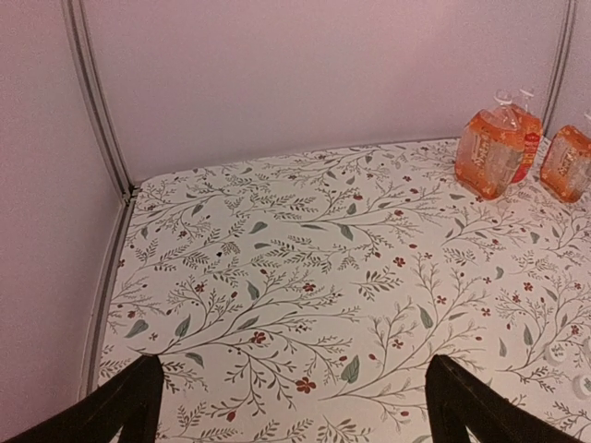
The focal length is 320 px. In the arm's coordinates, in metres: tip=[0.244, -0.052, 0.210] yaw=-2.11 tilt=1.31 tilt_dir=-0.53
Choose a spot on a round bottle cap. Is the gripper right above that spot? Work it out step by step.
Round bottle cap: pixel (550, 354)
Where the gripper would land: below the picture
Error right in the picture ≈ 0.307 m
Error up in the picture ≈ 0.059 m
Picture right, in the arm's axes = (cos(yaw), sin(yaw)) = (cos(-2.11), sin(-2.11)) = (-0.513, -0.858)
Picture up, in the arm's axes = (-sin(yaw), cos(yaw)) = (0.858, -0.513)
Move = error right · picture right + error up · picture up = 0.307 · (-0.513, -0.858) + 0.059 · (0.858, -0.513) = (-0.107, -0.294) m
Goal = tip + move = (0.244, -0.052) + (-0.107, -0.294) = (0.137, -0.346) m
Distance to move = √((-0.107)² + (-0.294)²) = 0.313 m
Lined up (within 0.02 m)? 0.313 ≥ 0.02, so no
